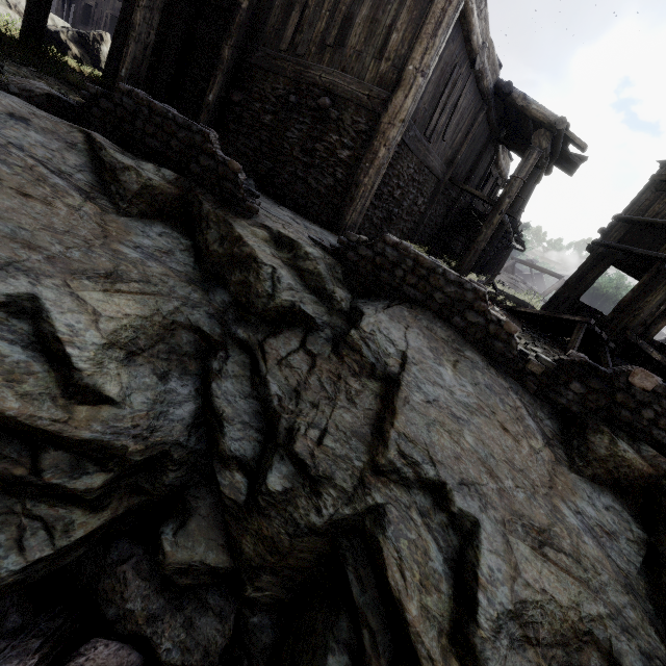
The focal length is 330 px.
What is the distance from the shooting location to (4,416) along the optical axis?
9.89ft

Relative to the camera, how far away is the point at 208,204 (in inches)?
203

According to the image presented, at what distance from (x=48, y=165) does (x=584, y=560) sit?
7574 mm

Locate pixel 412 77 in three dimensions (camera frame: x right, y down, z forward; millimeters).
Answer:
(1542, -4948, 6449)

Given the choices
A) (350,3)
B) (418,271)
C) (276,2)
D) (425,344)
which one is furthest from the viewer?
(276,2)

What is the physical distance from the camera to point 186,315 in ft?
15.2

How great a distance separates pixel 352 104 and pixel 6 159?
20.1 ft

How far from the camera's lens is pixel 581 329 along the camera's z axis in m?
7.14

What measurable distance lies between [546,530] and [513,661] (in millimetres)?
1236

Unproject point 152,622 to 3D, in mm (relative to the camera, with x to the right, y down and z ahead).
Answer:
(-2125, 3412, 3920)

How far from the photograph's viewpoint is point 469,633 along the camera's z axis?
9.75ft

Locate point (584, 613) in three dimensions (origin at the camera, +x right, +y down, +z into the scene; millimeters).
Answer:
(2487, 2775, 3295)

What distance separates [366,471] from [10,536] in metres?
3.62

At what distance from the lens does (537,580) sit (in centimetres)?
325

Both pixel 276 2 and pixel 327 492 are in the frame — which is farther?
pixel 276 2

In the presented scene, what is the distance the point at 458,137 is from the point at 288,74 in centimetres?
554

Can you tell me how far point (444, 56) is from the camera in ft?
23.8

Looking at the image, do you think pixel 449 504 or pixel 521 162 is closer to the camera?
pixel 449 504

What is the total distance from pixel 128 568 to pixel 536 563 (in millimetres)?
4671

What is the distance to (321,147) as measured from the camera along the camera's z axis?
7586mm

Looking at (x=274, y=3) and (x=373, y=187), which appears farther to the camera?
(x=274, y=3)

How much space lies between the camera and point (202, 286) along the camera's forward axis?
504 centimetres

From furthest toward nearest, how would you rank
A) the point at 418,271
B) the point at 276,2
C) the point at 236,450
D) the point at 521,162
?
the point at 521,162 → the point at 276,2 → the point at 418,271 → the point at 236,450
